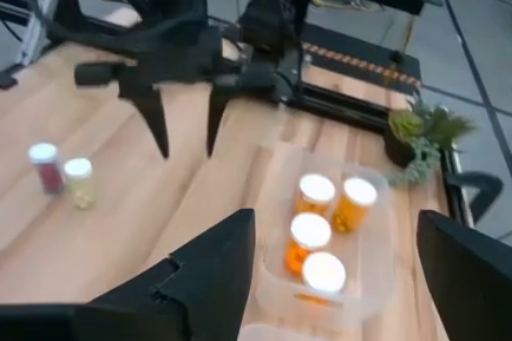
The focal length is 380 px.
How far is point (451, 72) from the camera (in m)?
3.091
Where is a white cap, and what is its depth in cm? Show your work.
Pixel: (325, 275)
Edge pixels: (302, 271), (345, 271)
Size in pixels = 345 - 302 = 43 px
True size ≈ 4.5 cm
Depth = focal length × true size / size in pixels = 380 × 4.5 / 43 = 39.8 cm
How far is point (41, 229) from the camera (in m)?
0.424
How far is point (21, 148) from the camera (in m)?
0.497
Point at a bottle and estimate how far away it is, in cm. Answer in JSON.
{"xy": [78, 168], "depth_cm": 42.2}
